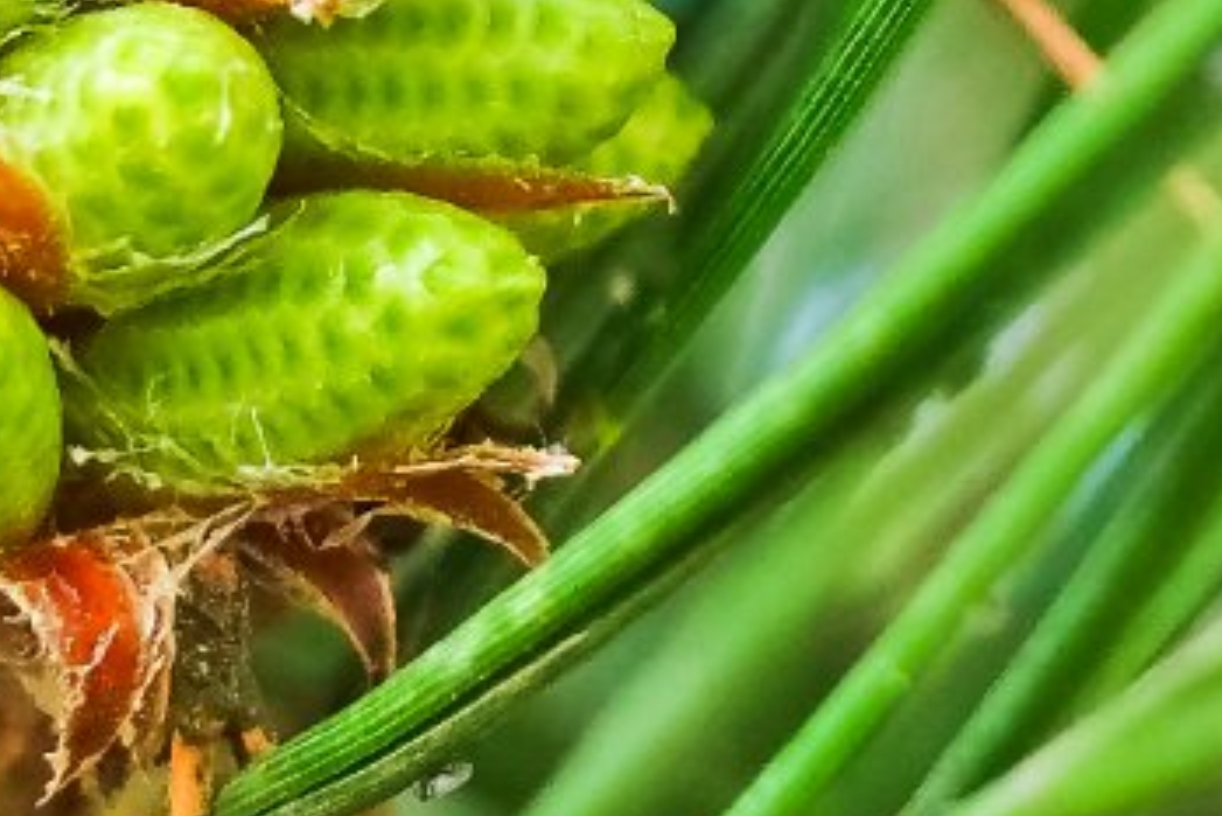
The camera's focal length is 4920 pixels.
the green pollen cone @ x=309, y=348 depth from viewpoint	4in
